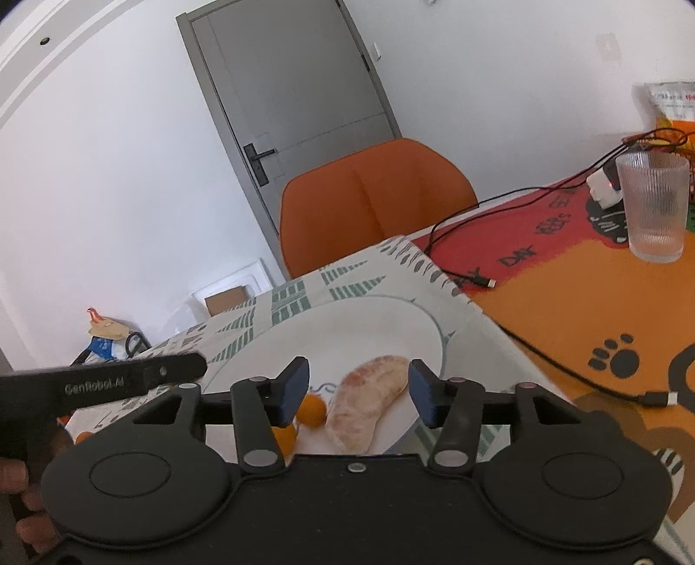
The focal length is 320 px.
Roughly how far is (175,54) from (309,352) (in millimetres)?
1863

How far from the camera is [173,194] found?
1.495 meters

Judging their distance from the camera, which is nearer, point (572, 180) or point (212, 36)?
point (572, 180)

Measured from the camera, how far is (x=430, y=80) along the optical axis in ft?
3.427

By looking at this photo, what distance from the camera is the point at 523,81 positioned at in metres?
0.623

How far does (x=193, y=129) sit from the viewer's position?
140.0 centimetres

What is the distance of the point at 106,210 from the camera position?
1.423 m

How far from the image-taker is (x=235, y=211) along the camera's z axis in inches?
62.88

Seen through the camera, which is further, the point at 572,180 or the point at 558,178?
the point at 558,178

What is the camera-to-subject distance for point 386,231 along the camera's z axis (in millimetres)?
789

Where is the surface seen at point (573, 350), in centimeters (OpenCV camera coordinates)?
(15.9, 4.6, 19.7)

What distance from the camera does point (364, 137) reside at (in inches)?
62.44

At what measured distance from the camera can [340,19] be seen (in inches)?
52.24

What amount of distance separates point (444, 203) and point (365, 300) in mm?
520

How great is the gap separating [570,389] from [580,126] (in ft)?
2.162

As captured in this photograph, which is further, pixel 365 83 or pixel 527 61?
pixel 365 83

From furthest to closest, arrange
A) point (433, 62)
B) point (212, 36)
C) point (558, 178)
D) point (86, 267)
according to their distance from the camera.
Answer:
point (86, 267), point (212, 36), point (433, 62), point (558, 178)

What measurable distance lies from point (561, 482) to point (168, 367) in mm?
184

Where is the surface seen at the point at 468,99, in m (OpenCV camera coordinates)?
(0.368, -0.620, 0.900)

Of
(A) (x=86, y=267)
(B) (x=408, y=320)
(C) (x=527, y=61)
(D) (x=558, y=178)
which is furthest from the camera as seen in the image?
(A) (x=86, y=267)

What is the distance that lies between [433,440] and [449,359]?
0.070 metres

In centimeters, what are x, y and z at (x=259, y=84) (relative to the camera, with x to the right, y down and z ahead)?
(-50.6, -104.8, 138.4)

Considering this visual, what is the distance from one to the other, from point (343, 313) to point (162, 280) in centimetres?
173.1
